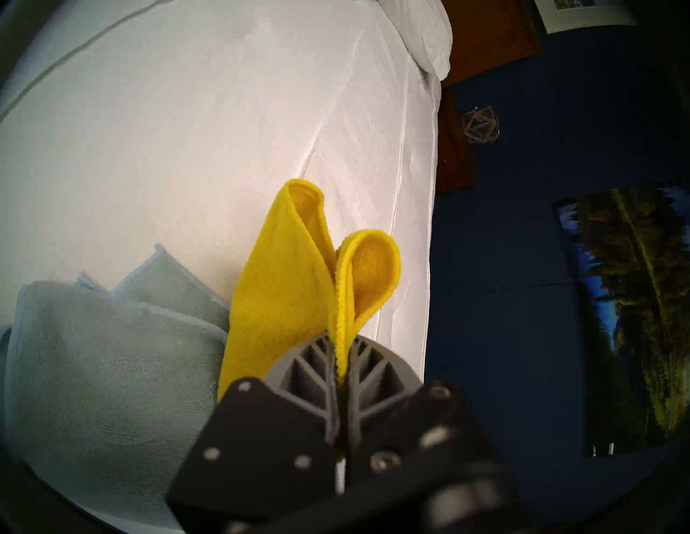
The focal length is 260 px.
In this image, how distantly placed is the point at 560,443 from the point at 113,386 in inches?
53.41

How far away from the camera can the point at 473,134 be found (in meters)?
1.56

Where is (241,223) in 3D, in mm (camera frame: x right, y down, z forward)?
(-93, -38, 236)

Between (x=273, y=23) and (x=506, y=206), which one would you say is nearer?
(x=273, y=23)

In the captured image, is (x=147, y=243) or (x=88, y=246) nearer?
(x=88, y=246)

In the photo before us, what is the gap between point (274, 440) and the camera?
2.33 inches

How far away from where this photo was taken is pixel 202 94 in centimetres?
22.0

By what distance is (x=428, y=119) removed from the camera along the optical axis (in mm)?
874

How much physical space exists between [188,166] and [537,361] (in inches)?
52.41

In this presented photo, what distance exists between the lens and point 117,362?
0.12 metres

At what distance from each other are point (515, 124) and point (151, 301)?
1914mm

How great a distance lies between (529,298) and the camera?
3.673 feet

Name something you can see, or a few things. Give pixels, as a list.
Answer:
- folded yellow hand towel (283, 290)

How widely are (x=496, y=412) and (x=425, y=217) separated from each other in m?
0.94

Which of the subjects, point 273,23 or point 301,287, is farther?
point 273,23

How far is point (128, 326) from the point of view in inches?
5.35

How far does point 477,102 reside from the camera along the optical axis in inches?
58.42

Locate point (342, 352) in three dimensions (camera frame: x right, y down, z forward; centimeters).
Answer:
(0.0, 3.5, 10.5)
